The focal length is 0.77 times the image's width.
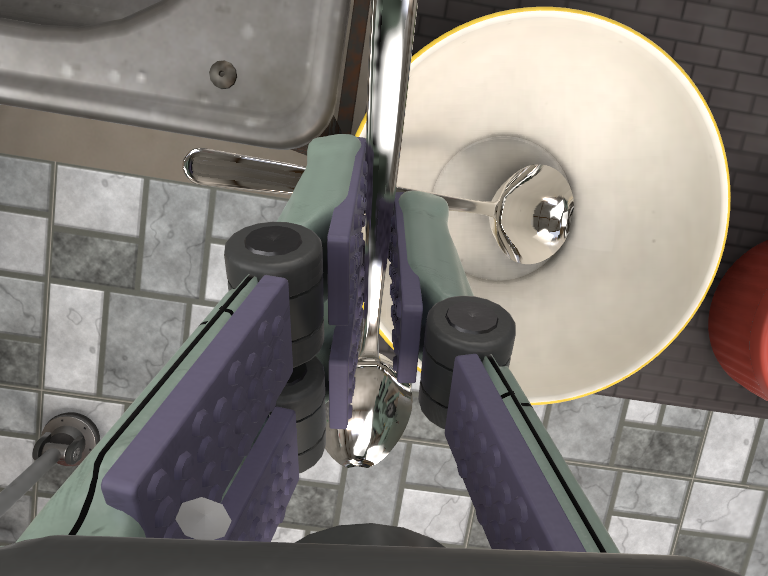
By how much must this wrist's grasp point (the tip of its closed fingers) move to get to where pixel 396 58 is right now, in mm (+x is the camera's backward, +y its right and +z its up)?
(9, 4, 41)

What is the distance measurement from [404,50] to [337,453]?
4.59 inches

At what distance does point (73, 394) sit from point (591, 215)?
1028 millimetres

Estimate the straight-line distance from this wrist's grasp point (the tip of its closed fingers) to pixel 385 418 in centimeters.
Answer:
6.6

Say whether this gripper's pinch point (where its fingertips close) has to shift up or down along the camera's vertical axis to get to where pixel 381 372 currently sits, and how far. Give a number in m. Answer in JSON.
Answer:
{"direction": "down", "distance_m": 0.031}

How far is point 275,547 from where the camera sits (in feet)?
0.076

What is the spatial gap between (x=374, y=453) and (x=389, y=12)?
0.124 meters

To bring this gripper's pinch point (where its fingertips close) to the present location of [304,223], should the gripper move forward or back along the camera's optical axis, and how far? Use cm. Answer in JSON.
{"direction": "back", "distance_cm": 3.5}

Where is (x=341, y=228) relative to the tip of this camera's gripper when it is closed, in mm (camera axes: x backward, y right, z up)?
(36, -5, 3)

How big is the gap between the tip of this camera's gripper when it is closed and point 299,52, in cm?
12.4

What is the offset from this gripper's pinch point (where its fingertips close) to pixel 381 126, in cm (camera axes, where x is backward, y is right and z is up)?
(0.4, 0.1, 2.9)

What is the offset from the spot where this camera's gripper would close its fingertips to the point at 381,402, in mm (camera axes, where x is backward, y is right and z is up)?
(-45, 1, -41)

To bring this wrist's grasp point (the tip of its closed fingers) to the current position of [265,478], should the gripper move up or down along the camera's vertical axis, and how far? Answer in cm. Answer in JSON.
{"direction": "down", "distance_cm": 3.5}

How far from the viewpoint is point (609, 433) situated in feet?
3.588

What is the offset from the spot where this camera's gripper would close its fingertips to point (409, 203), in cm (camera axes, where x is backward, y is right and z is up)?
(-0.1, 0.7, 1.2)

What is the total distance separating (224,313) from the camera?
77 mm

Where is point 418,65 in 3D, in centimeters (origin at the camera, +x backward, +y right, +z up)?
(-21.5, 1.3, 8.1)

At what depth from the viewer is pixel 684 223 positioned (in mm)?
245

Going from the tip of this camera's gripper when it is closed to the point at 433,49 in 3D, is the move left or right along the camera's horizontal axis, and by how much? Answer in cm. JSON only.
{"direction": "right", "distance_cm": 1.9}

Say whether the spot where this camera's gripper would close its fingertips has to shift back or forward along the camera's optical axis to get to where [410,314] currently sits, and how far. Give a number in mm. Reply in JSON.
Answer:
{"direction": "back", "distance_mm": 30}
